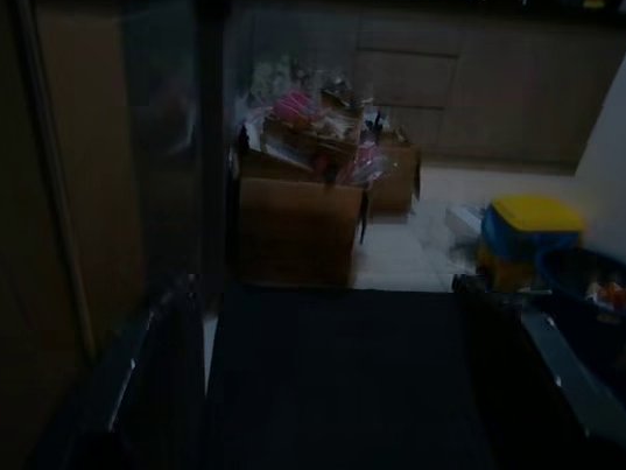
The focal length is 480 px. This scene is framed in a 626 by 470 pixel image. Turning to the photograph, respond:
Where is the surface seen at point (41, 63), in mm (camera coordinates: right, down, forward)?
(-163, -103, 282)

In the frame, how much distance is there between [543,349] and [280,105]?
51.01 inches

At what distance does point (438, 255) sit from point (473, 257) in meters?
0.117

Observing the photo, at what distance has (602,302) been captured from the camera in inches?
44.80

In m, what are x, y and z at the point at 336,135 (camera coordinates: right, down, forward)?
(0.065, -0.283, 1.372)

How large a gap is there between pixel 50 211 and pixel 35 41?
11.5 centimetres

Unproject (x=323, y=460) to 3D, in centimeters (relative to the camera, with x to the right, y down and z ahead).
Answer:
(2.0, 44.8, 94.7)

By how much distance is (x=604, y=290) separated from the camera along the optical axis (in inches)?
45.46

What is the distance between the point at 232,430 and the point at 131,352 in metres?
0.998

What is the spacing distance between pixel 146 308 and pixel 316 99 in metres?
1.674

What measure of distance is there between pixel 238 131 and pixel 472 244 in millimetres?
868

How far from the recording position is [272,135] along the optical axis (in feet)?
4.293

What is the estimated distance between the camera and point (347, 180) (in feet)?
4.373

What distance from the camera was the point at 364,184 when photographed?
133.3 centimetres

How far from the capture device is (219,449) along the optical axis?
3.101 feet

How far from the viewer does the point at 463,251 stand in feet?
5.418

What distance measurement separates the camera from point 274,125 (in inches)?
51.25

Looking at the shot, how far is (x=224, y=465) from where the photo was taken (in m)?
0.920
